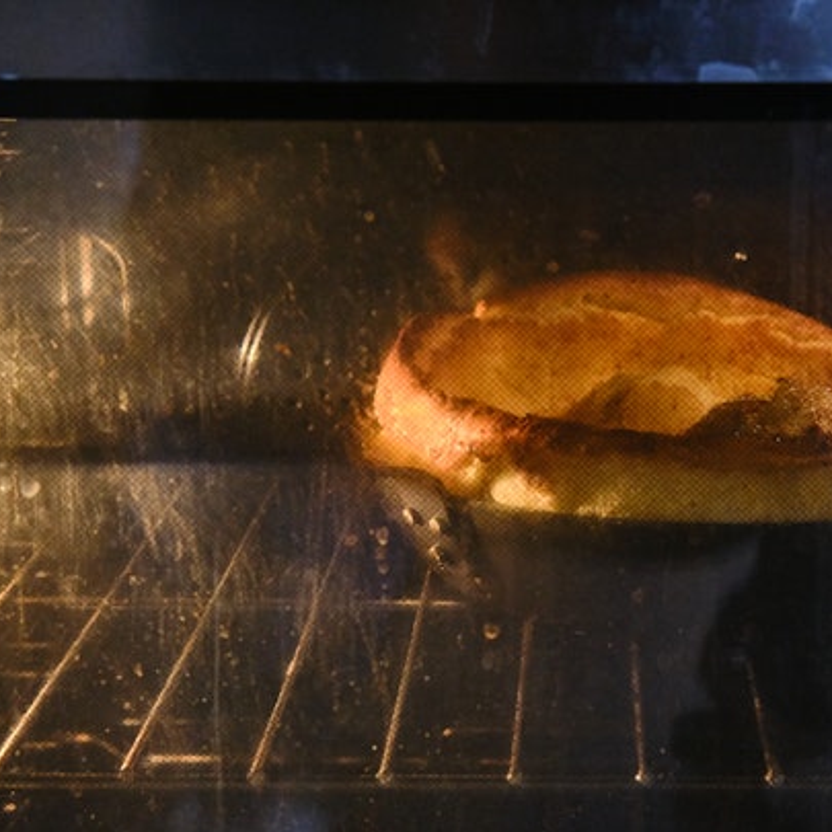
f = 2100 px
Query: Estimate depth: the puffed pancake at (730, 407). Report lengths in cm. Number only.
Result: 73.3
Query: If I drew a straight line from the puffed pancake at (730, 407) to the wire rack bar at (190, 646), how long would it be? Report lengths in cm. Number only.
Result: 20.4
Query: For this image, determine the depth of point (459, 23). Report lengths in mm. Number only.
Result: 621
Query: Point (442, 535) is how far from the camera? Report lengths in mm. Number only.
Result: 733
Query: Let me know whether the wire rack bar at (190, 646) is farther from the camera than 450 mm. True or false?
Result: True
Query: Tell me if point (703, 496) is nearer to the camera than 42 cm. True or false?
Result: False
